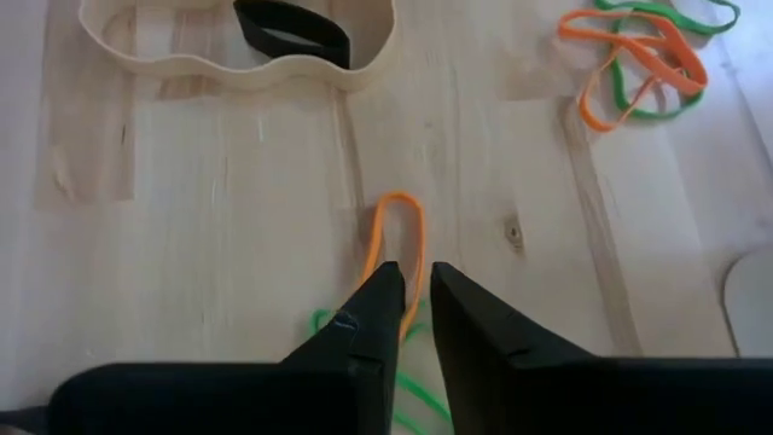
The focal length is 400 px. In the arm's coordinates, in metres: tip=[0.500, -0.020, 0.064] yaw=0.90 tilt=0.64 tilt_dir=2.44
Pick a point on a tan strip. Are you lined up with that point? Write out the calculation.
Tan strip: pixel (175, 65)
Where the gripper would land, going straight down: (406, 299)
Offset right in the image: about -0.113 m
Offset up in the image: about 0.110 m
Image right, in the arm's axes = (cos(yaw), sin(yaw)) = (cos(0.90), sin(0.90)) = (0.622, 0.783)
Image up, in the arm's axes = (-sin(yaw), cos(yaw)) = (-0.783, 0.622)
Move = offset right * image right + offset up * image up = -0.113 * (0.622, 0.783) + 0.110 * (-0.783, 0.622) = (-0.156, -0.020) m
Goal = tip + move = (0.500, -0.020) + (-0.156, -0.020) = (0.344, -0.040) m
Distance to move = sqrt((-0.156)^2 + (-0.020)^2) = 0.157 m
Lined up (within 0.02 m)? 0.157 >= 0.02, so no
